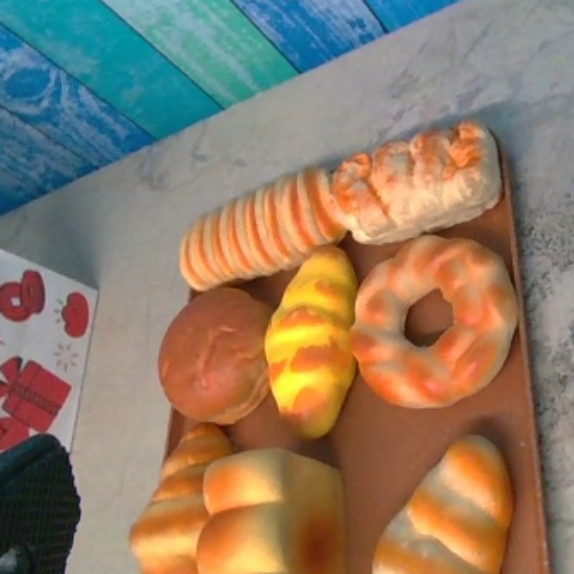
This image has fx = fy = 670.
Tell me the end-effector-frame translation to the small loaf at (441, 547). [inches] right 0.9 in, down 7.9 in, forward 5.6 in
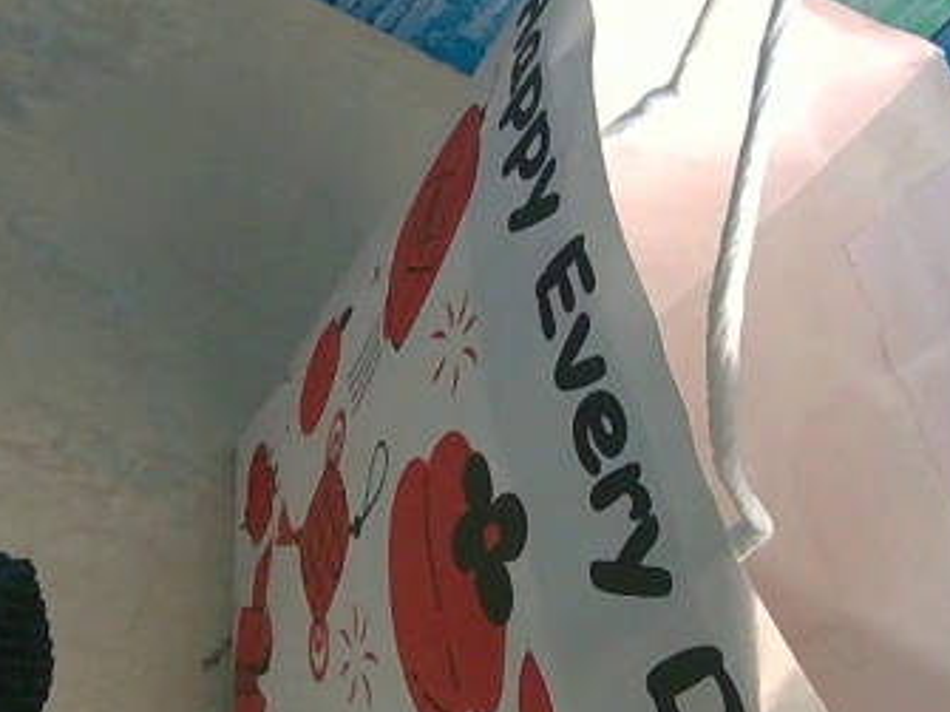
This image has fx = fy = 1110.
Tell me the end-effector-frame translation to the paper bag at (517, 687). [inches] left 0.2 in, down 3.5 in, forward 2.6 in
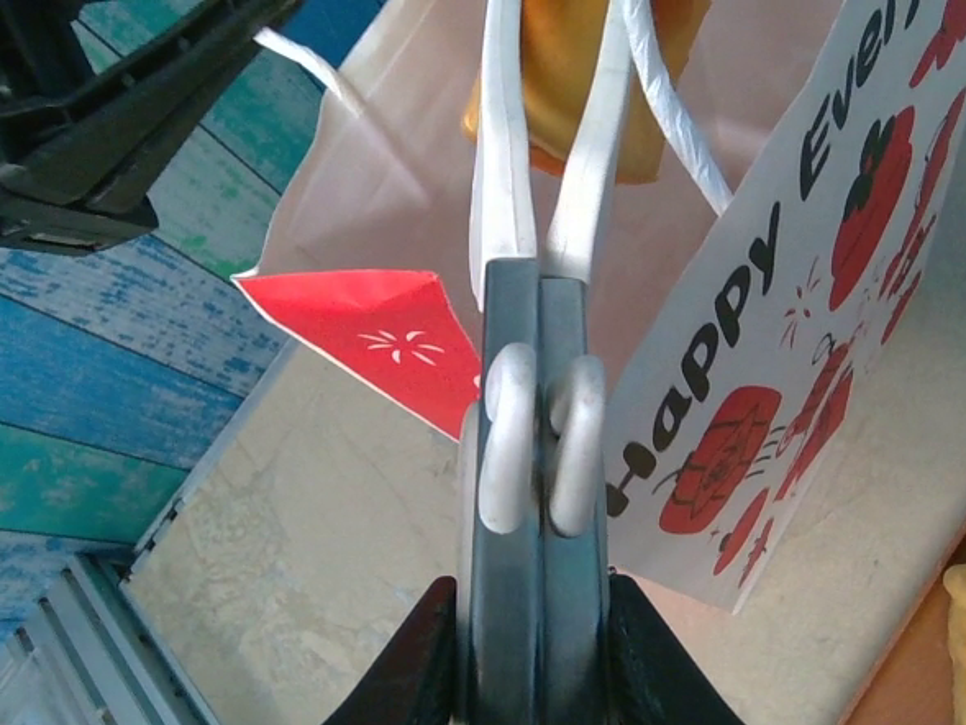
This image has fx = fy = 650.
Tell me the end-effector-frame translation to the croissant at (560, 31). [inches] right 0.2 in, up 3.0 in, forward 2.9 in
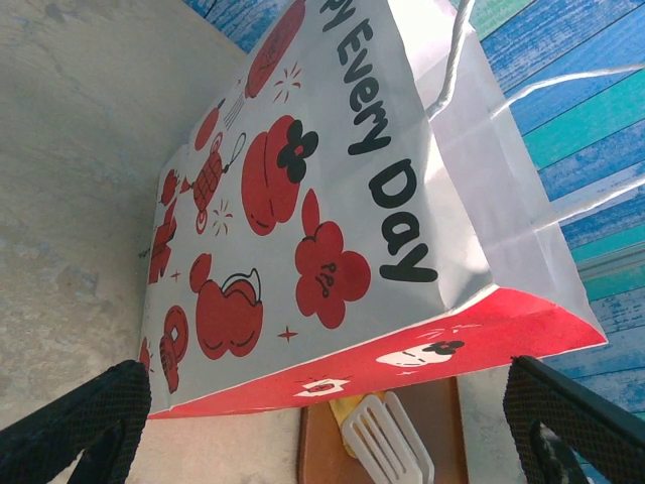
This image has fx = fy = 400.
Tell me the end-effector-frame translation to the bag at (350, 247). [inches] right 0.3 in, up 0.2 in, forward 2.3 in
